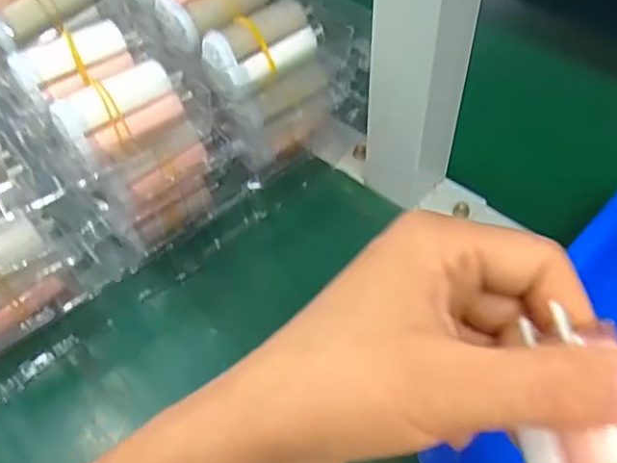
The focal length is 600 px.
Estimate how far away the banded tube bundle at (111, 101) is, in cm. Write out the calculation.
Edge pixels: (63, 133), (158, 62)
True size ~ 6.0 cm
Size in pixels = sqrt((158 - 63)**2 + (133 - 62)**2) = 119 px
Distance from the camera = focal length * true size / size in pixels = 600 * 6.0 / 119 = 30.3 cm
